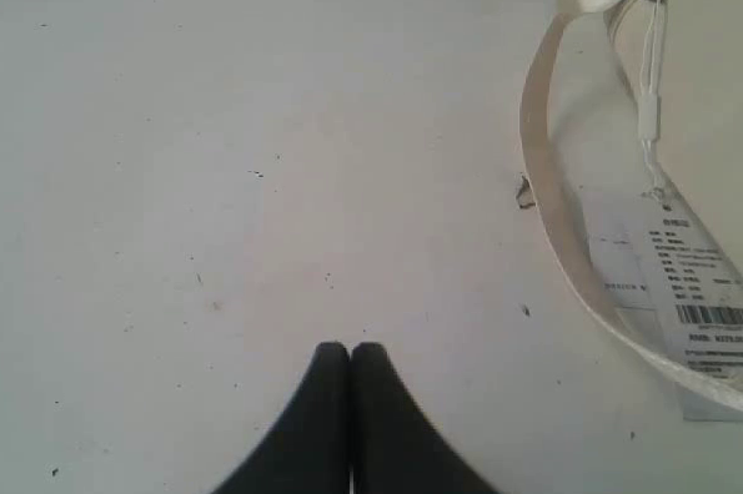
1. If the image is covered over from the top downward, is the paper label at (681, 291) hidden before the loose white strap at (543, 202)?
no
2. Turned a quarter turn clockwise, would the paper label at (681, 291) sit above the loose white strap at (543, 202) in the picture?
no
